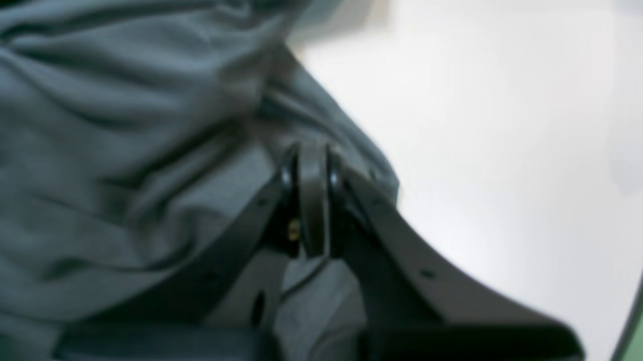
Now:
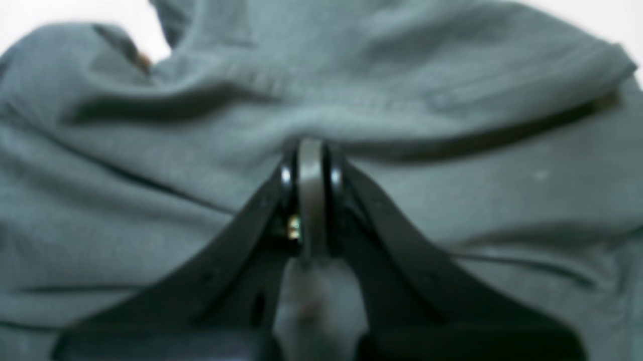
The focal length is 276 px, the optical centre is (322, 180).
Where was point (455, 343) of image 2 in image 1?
on the gripper
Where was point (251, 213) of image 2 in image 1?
on the gripper
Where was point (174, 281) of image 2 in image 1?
on the gripper
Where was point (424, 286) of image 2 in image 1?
on the gripper
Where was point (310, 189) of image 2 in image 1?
moved
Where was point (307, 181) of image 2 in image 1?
moved
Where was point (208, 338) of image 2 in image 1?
on the gripper
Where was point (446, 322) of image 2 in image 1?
on the gripper
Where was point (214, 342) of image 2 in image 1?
on the gripper
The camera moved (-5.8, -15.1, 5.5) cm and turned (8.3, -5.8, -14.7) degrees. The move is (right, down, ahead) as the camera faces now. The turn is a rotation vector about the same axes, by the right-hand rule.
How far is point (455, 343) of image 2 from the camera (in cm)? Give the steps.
Match in image 1: it moves with the camera, so can't triangulate
Estimated depth ≈ 3.7 cm
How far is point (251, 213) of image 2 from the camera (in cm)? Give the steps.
Match in image 1: it moves with the camera, so can't triangulate
Estimated depth ≈ 7.9 cm
